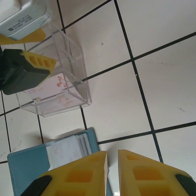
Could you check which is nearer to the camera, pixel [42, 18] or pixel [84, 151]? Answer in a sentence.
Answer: Pretty sure it's pixel [42, 18].
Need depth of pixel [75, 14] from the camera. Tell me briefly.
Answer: Roughly 10.7 inches from the viewpoint.
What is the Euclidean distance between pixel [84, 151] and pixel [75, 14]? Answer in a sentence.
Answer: My estimate is 8.7 inches.
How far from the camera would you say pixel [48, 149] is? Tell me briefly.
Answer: Approximately 11.1 inches.
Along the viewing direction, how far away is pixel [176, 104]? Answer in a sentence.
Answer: That's 7.4 inches.
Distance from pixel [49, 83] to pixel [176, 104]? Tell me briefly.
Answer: roughly 6.9 inches
